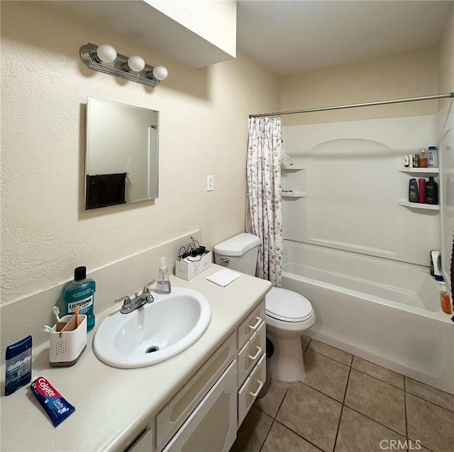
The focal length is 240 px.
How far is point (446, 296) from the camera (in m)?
1.590
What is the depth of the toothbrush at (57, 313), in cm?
89.4
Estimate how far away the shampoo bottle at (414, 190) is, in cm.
209.2
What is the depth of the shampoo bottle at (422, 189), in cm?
206.1
